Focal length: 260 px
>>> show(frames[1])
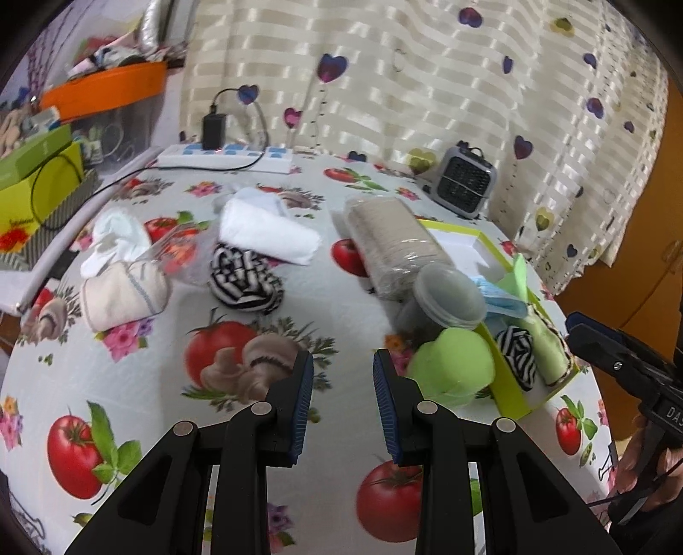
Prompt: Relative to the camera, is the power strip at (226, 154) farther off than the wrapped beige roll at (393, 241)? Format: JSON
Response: {"value": true}

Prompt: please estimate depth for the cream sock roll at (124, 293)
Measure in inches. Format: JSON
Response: {"value_in": 5.8}

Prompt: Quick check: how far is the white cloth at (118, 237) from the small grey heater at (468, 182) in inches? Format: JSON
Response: {"value_in": 22.5}

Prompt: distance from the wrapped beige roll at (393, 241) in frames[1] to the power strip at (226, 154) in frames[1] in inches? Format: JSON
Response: {"value_in": 13.5}

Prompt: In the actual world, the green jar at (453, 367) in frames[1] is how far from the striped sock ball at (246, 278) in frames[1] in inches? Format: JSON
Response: {"value_in": 6.7}

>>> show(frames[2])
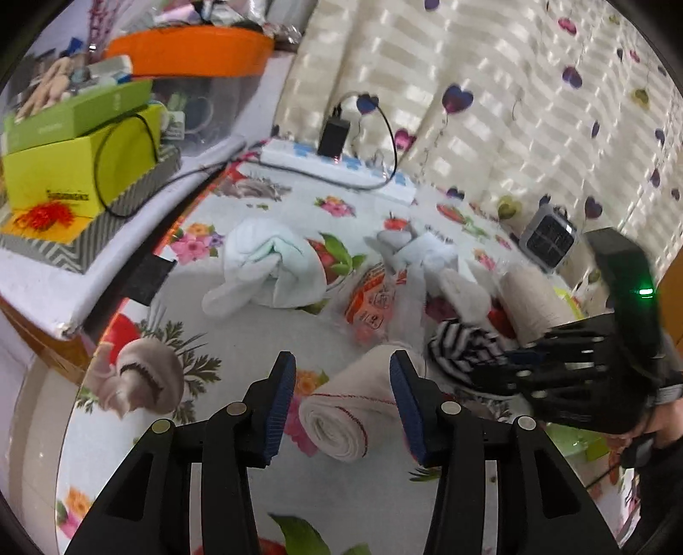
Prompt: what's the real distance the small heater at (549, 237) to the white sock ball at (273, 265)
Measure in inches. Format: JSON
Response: {"value_in": 22.4}

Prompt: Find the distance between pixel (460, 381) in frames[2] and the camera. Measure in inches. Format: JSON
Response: {"value_in": 7.4}

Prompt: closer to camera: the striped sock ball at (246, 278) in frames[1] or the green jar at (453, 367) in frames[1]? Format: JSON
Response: {"value": "green jar"}

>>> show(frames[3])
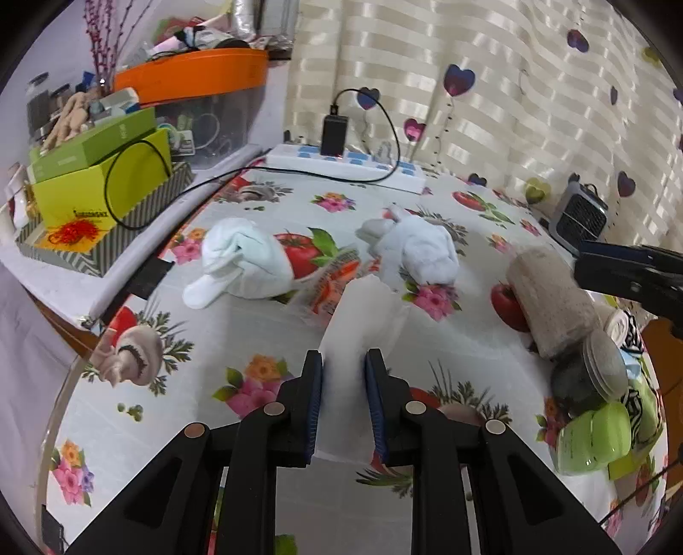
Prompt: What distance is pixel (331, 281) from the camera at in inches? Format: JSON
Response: {"value_in": 7.7}

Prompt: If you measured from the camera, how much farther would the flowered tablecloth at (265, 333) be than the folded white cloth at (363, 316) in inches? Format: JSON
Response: {"value_in": 2.0}

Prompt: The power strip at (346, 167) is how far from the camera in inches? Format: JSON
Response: {"value_in": 14.7}

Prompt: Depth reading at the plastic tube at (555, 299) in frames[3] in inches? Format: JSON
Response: {"value_in": 7.1}

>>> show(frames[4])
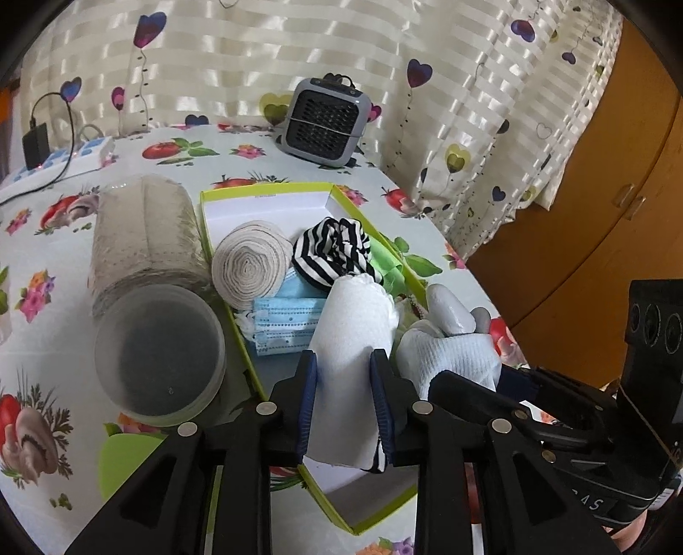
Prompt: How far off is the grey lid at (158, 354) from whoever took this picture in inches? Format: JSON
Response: {"value_in": 3.7}

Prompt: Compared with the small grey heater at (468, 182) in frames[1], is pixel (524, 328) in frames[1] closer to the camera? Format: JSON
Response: {"value": true}

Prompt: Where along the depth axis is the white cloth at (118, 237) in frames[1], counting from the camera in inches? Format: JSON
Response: {"value_in": 7.2}

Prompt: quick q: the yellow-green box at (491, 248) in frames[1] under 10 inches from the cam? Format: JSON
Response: {"value": false}

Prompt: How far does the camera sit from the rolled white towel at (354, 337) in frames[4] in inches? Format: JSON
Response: {"value_in": 5.0}

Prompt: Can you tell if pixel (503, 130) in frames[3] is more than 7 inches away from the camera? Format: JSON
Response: {"value": true}

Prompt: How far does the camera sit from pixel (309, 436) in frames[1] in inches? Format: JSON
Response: {"value_in": 6.3}

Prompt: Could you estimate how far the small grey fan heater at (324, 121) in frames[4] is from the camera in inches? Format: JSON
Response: {"value_in": 12.9}

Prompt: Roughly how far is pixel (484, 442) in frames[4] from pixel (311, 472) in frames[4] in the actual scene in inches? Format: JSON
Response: {"value_in": 4.4}

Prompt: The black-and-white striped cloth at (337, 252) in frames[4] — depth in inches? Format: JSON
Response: {"value_in": 7.4}

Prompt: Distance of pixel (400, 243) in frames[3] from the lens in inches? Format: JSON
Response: {"value_in": 8.8}

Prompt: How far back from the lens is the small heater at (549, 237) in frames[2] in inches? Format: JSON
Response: {"value_in": 16.9}

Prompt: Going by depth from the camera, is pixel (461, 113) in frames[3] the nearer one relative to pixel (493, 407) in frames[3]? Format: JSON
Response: {"value": false}

